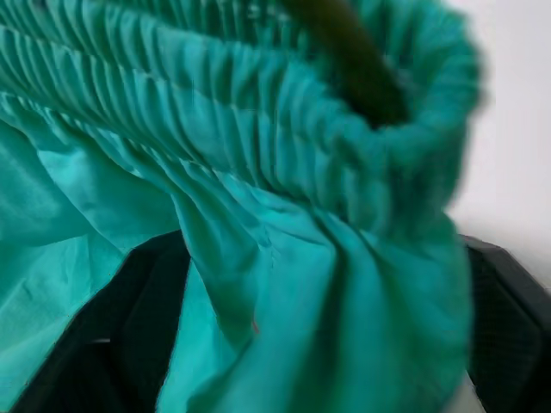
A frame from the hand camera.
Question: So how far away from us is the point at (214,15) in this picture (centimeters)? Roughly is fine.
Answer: 6

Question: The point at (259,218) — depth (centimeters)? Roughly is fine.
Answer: 8

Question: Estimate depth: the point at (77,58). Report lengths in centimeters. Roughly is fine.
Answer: 7

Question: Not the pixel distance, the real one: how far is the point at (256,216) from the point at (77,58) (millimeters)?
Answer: 53

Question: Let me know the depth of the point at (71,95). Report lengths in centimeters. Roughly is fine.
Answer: 8

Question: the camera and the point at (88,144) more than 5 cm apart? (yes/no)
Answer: Yes

